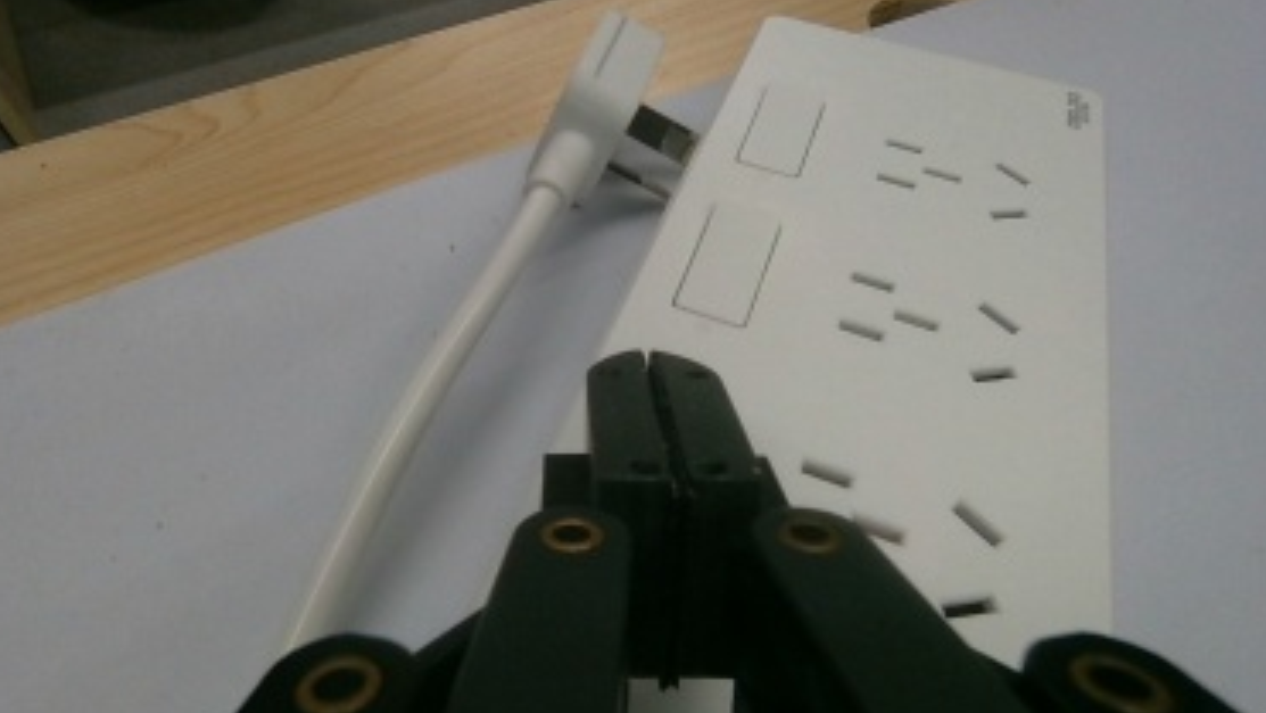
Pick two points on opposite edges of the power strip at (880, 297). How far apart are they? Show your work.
Real size ≈ 8.6 cm
Opposite edges: (673, 198), (1107, 406)
Size in pixels = sqrt((1107 - 673)^2 + (406 - 198)^2) = 481 px
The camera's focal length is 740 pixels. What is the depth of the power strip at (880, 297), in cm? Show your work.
Distance from the camera = focal length * real size / size in pixels = 740 * 8.6 / 481 = 13.2 cm
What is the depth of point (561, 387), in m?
0.156
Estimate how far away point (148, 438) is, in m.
0.147
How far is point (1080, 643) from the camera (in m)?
0.060
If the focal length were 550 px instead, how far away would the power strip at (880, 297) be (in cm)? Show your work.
Distance from the camera = focal length * real size / size in pixels = 550 * 8.6 / 481 = 9.8 cm
